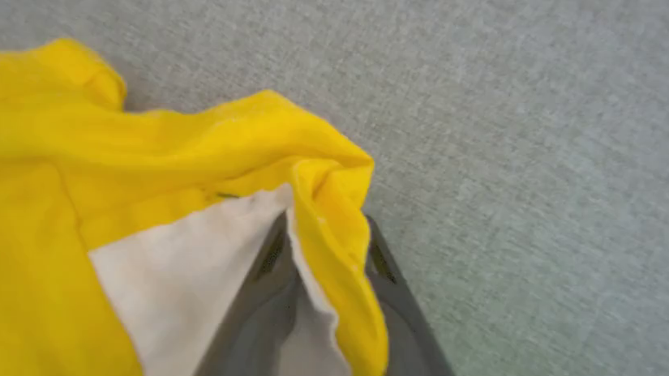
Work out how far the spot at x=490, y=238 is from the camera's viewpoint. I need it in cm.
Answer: 9.9 cm
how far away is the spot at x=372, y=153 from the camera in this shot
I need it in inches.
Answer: 3.9 in
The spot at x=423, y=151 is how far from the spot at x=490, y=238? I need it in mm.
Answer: 26 mm
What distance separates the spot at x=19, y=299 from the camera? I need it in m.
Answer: 0.091 m
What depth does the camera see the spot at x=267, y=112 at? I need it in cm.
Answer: 9.2 cm
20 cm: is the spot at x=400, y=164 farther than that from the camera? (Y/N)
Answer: N
